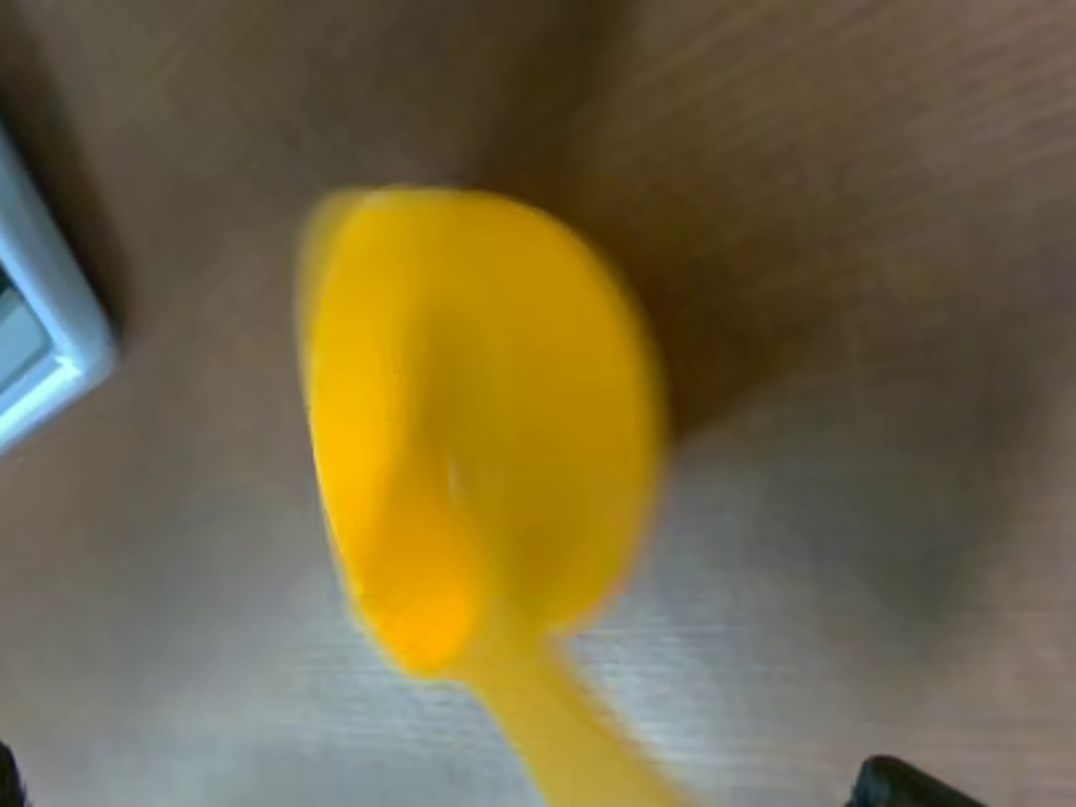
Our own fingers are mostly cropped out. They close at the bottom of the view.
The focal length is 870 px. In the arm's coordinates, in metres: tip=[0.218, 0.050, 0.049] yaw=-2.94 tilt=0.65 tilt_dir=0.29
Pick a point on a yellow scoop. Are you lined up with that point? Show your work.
Yellow scoop: pixel (476, 349)
Spot straight below the gripper: (677, 554)
Error right in the image ≈ -0.019 m
Error up in the image ≈ 0.039 m
Image right, in the arm's axes = (cos(yaw), sin(yaw)) = (cos(-2.94), sin(-2.94)) = (-0.980, -0.200)
Image up, in the arm's axes = (-sin(yaw), cos(yaw)) = (0.200, -0.980)
Move = error right × image right + error up × image up = -0.019 × (-0.980, -0.200) + 0.039 × (0.200, -0.980) = (0.026, -0.034) m
Goal = tip + move = (0.218, 0.050) + (0.026, -0.034) = (0.244, 0.016) m
Distance to move = √(0.026² + (-0.034)²) = 0.043 m
Lined up (within 0.02 m)? 0.043 ≥ 0.02, so no
